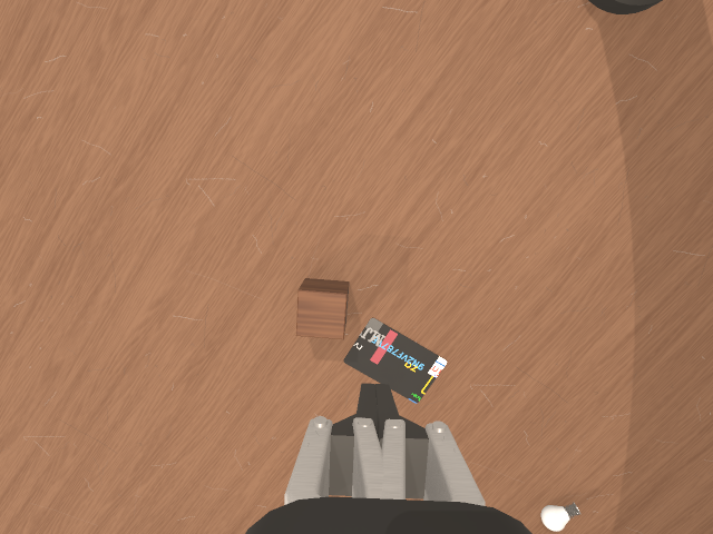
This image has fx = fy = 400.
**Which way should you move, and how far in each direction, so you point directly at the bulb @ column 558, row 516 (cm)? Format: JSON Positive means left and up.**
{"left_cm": -19.2, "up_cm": -22.7}

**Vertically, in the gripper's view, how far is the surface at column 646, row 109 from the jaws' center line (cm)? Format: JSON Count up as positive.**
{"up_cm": 15.8}

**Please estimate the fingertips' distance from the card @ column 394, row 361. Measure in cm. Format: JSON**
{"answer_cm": 21.4}

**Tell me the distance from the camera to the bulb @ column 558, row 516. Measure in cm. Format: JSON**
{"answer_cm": 39.3}

